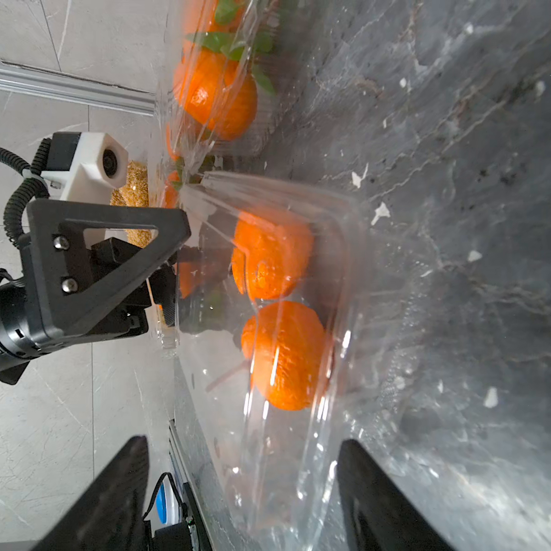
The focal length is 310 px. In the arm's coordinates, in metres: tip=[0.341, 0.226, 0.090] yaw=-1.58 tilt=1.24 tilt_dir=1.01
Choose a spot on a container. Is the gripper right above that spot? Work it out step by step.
Container: pixel (248, 265)
Going straight down, the gripper lands at: (428, 417)
Gap right in the picture: about -0.071 m
Gap up in the picture: about 0.061 m
Picture right, in the arm's axes = (cos(yaw), sin(yaw)) = (cos(-1.58), sin(-1.58)) = (-0.009, -1.000)
Picture up, in the arm's axes = (-sin(yaw), cos(yaw)) = (1.000, -0.009)
Move = gap right * picture right + gap up * picture up = -0.071 * (-0.009, -1.000) + 0.061 * (1.000, -0.009) = (0.062, 0.070) m
New position = tip + move = (0.341, 0.226) + (0.062, 0.070) = (0.403, 0.296) m
Distance to move = sqrt(0.062^2 + 0.070^2) = 0.094 m
Lined up (within 0.02 m)? 0.094 >= 0.02, so no
